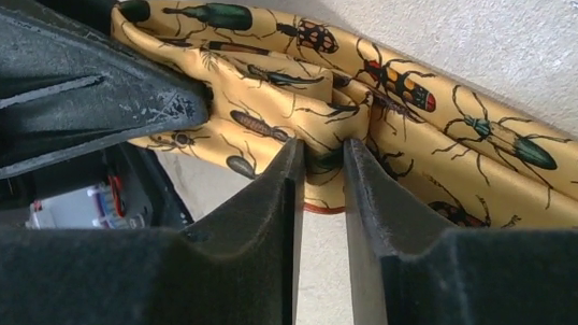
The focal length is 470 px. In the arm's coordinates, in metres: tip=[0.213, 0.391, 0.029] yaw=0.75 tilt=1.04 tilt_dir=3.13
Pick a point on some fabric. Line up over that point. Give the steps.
Fabric: pixel (308, 83)
Where the gripper would land: (323, 146)
Error right in the image: about -0.001 m
Error up in the image: about 0.020 m
Image right, in the arm's axes = (cos(yaw), sin(yaw)) = (cos(0.75), sin(0.75)) = (0.732, 0.682)
Image up, in the arm's axes = (-sin(yaw), cos(yaw)) = (-0.682, 0.732)
Move = error right * image right + error up * image up = -0.001 * (0.732, 0.682) + 0.020 * (-0.682, 0.732) = (-0.014, 0.014) m
New position = tip + move = (0.213, 0.391) + (-0.014, 0.014) = (0.199, 0.405) m
Length of the move = sqrt((-0.014)^2 + 0.014^2) = 0.01980 m
Lined up before moving (within 0.02 m)? 0.01980 < 0.02, so yes
